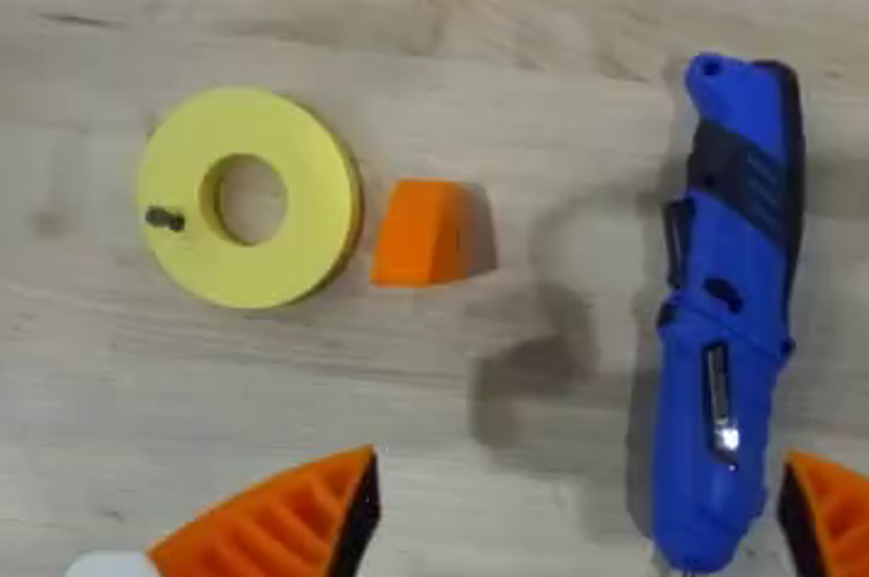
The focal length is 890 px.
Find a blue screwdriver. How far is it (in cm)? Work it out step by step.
Pixel: (734, 216)
Edges: (716, 569), (741, 61)
Size in the image = sqrt((741 - 716)^2 + (569 - 61)^2) = 509 px
Real size: about 20.1 cm
Distance from the camera = focal length * real size / size in the image = 890 * 20.1 / 509 = 35.1 cm
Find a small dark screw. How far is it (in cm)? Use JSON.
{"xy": [163, 216], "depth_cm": 35.8}
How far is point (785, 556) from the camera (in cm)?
40.4
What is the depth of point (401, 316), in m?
0.388
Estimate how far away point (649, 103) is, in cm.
37.1
